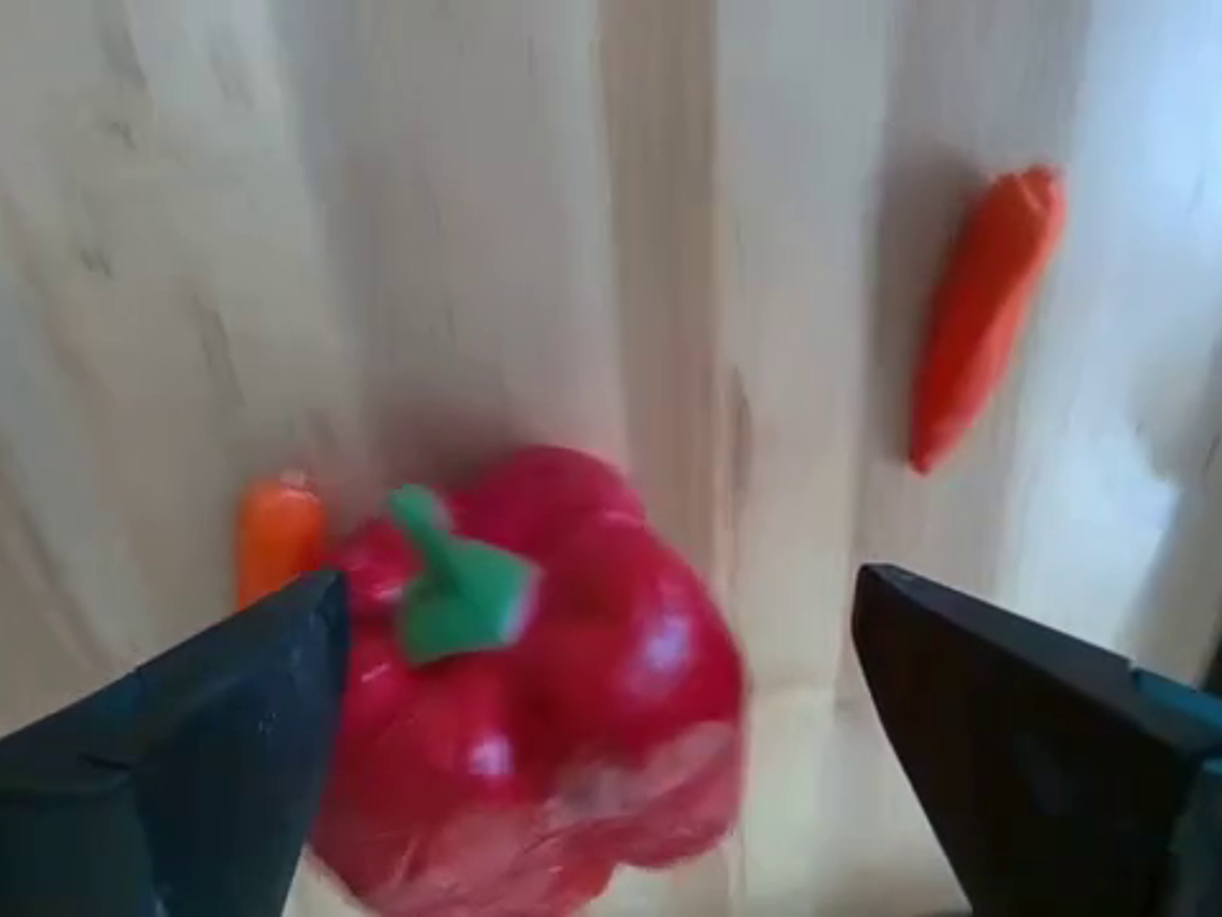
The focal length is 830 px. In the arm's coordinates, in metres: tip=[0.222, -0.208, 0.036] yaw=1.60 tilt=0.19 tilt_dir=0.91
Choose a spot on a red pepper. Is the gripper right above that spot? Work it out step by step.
Red pepper: at (538, 767)
Going straight down, the gripper lands at: (620, 601)
Error right in the image ≈ -0.012 m
Error up in the image ≈ -0.014 m
Image right, in the arm's axes = (cos(yaw), sin(yaw)) = (cos(1.60), sin(1.60)) = (-0.029, 1.000)
Image up, in the arm's axes = (-sin(yaw), cos(yaw)) = (-1.000, -0.029)
Move = error right × image right + error up × image up = -0.012 × (-0.029, 1.000) + (-0.014) × (-1.000, -0.029) = (0.014, -0.012) m
New position = tip + move = (0.222, -0.208) + (0.014, -0.012) = (0.236, -0.220) m
Length of the move = √(0.014² + (-0.012)²) = 0.018 m
Lined up (within 0.02 m)? 0.018 < 0.02, so yes
